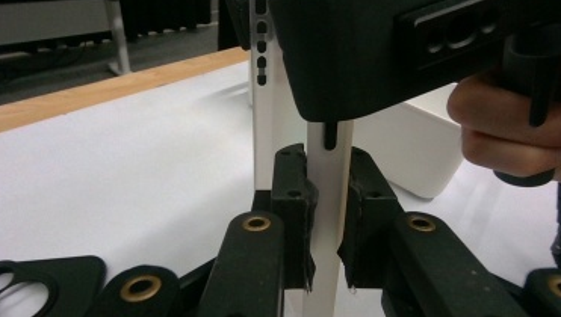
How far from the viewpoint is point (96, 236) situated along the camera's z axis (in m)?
0.26

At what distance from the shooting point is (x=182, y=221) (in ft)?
0.91

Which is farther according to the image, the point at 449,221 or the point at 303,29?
the point at 449,221

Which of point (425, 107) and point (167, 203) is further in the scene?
point (425, 107)

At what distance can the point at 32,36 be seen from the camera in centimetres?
144.2

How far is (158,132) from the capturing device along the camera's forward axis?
14.82 inches

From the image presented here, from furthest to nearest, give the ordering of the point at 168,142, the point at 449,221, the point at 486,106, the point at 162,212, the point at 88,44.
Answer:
1. the point at 88,44
2. the point at 168,142
3. the point at 449,221
4. the point at 162,212
5. the point at 486,106

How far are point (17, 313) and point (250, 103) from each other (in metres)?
0.33

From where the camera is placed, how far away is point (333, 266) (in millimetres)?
86

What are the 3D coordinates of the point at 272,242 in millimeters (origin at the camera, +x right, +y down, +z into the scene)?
(-1, 17, 65)

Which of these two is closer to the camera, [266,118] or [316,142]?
[316,142]

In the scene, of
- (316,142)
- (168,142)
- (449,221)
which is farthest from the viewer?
(168,142)

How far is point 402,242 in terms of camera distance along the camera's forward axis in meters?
0.07

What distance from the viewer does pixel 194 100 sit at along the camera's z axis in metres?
0.44

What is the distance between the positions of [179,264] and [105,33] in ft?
7.23

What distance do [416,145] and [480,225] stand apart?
0.11m

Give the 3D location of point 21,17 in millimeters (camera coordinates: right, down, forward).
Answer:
(-1064, -582, 1377)

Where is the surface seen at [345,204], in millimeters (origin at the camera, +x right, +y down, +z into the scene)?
(16, 12, 82)

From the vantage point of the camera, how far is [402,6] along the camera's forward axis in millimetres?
53

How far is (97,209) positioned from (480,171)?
421 millimetres

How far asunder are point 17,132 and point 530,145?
16.96 inches

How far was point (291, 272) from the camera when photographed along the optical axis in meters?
0.08

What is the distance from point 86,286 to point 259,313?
0.21 m
